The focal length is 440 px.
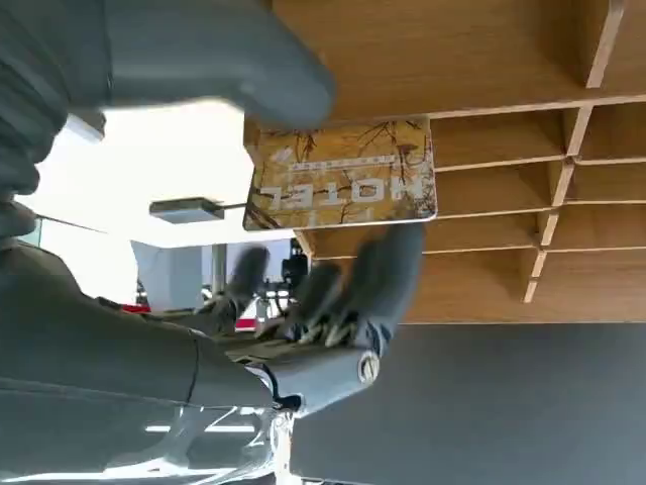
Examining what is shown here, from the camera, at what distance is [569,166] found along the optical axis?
0.149 m

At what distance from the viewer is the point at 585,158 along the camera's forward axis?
0.146m

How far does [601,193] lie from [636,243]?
3.4 cm

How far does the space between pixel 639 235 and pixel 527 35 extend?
10.0cm

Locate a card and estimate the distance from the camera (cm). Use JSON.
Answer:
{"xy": [341, 175], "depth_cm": 13.5}

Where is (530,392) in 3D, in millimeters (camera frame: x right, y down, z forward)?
(133, 96, 274)

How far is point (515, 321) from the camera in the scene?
0.233m

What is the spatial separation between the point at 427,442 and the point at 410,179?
21.9 centimetres

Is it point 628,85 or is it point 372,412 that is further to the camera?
point 372,412

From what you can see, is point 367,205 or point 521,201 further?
point 521,201

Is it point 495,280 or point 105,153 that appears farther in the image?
point 105,153

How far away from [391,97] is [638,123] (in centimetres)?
8.5

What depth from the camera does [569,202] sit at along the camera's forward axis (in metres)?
0.163

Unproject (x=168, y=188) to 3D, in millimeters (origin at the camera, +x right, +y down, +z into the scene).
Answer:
(-163, -57, 463)

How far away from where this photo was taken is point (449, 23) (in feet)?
0.460

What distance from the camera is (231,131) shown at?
329 mm

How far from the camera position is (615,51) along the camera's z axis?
0.126 metres

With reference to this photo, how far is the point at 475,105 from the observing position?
0.132 m
